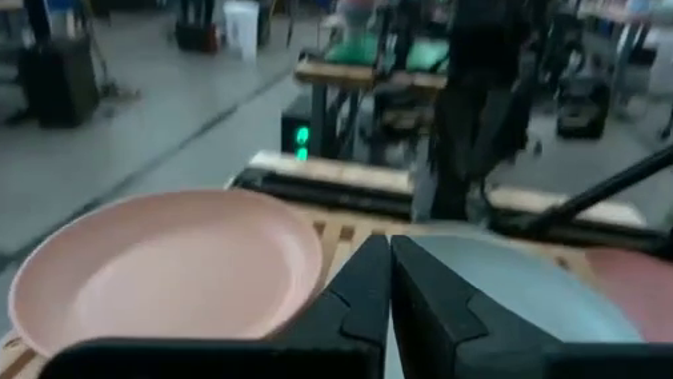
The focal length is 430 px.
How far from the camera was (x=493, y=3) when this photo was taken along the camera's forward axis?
32.4 cm

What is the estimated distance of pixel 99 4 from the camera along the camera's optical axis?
5001mm

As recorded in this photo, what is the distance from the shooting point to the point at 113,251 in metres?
0.33

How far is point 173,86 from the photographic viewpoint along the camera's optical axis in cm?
392.2

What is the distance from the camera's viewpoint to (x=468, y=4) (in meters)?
0.33

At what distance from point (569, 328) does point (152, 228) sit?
0.32 m

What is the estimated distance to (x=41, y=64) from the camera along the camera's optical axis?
114.19 inches

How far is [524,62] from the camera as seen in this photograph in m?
0.34

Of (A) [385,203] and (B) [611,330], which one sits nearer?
(B) [611,330]

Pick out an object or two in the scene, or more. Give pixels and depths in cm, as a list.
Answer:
- pink plate (171, 268): 32.0 cm

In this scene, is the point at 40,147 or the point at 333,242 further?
the point at 40,147

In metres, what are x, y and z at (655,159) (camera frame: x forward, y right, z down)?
(0.599, 0.460, -0.043)

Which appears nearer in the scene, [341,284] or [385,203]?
[341,284]

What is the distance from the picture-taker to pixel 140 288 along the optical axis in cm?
29.8

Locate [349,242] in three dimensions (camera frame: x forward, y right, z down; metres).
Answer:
(0.380, 0.012, 0.046)

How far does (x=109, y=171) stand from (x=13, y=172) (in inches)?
19.45

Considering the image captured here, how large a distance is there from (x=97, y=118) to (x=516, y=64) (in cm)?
344.7

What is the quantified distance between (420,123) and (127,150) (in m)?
2.74
